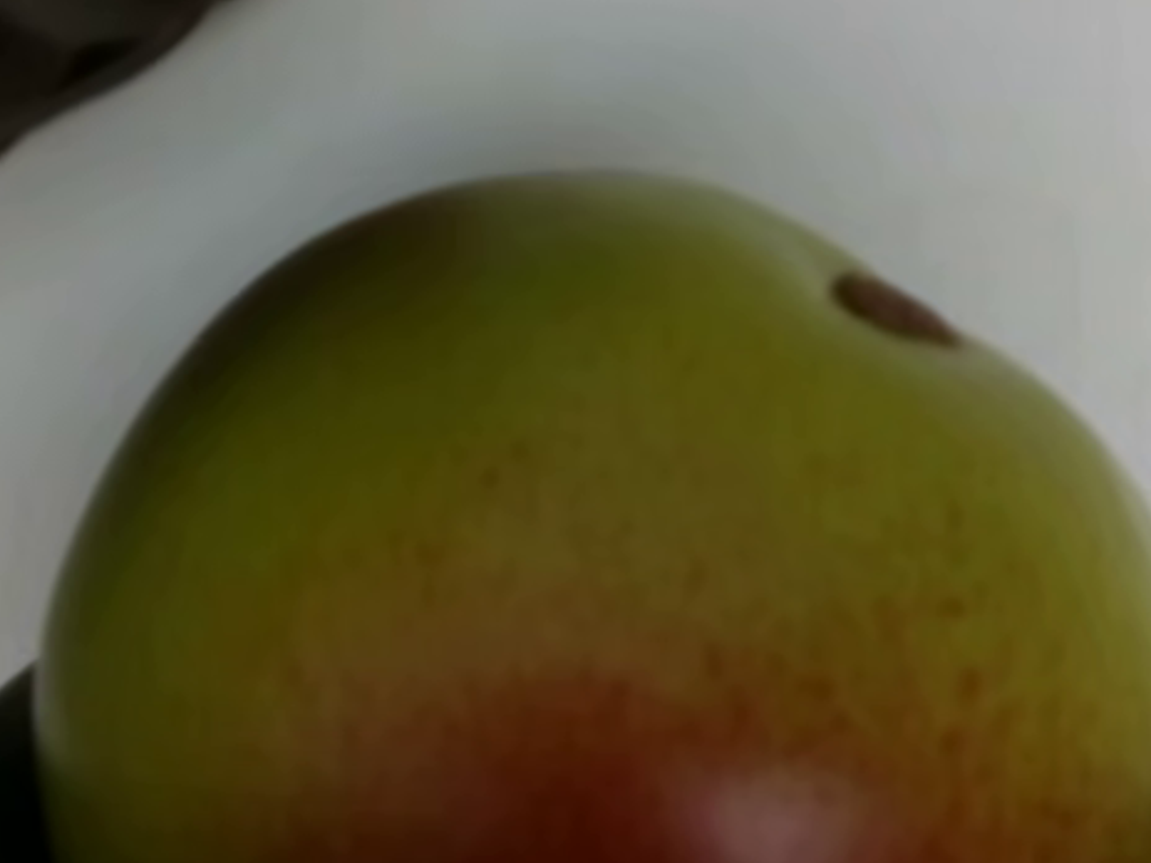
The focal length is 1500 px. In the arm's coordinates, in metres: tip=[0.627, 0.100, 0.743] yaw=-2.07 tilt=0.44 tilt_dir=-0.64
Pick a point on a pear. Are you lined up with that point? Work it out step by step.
Pear: at (618, 556)
Going straight down, the gripper lands at: (613, 671)
Offset right in the image ~ -0.004 m
Offset up in the image ~ 0.016 m
Image right, in the arm's axes = (cos(yaw), sin(yaw)) = (cos(-2.07), sin(-2.07)) = (-0.479, -0.878)
Image up, in the arm's axes = (-sin(yaw), cos(yaw)) = (0.878, -0.479)
Move = offset right * image right + offset up * image up = -0.004 * (-0.479, -0.878) + 0.016 * (0.878, -0.479) = (0.016, -0.004) m
New position = tip + move = (0.627, 0.100) + (0.016, -0.004) = (0.643, 0.096) m
Length of the move = sqrt(0.016**2 + (-0.004)**2) = 0.016 m
Lined up (within 0.02 m)? 0.016 < 0.02, so yes
